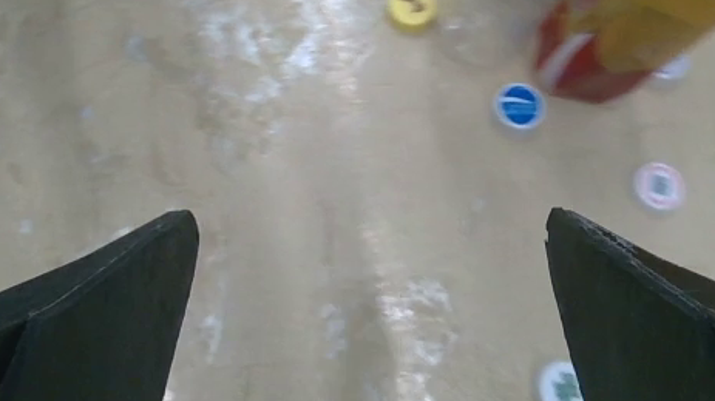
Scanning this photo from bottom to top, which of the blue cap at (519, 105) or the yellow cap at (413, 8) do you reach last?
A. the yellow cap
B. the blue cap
A.
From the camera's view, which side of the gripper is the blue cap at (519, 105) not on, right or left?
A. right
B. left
B.
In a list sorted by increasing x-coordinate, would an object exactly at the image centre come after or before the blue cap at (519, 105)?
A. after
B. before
B.
